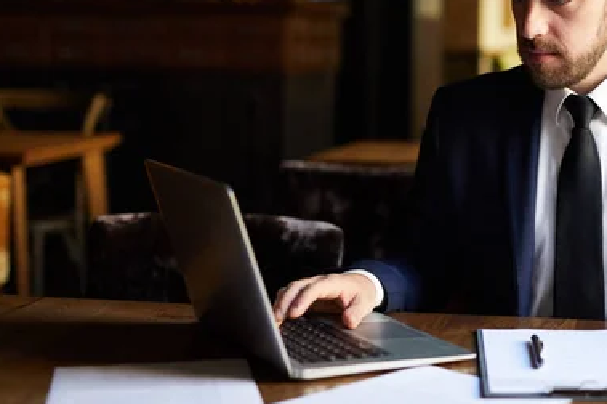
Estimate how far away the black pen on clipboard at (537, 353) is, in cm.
135.5
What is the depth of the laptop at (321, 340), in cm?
136.9
